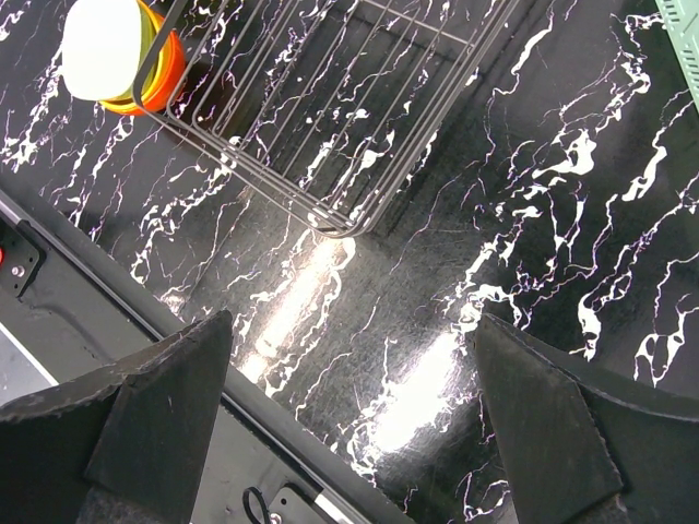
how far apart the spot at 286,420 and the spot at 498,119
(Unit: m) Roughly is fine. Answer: About 0.35 meters.
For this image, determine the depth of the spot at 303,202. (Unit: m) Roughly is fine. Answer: Estimated at 0.44 meters.
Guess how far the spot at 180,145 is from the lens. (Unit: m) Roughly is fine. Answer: I'd say 0.49 meters.
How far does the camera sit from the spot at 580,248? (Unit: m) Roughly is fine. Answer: Close to 0.36 meters.
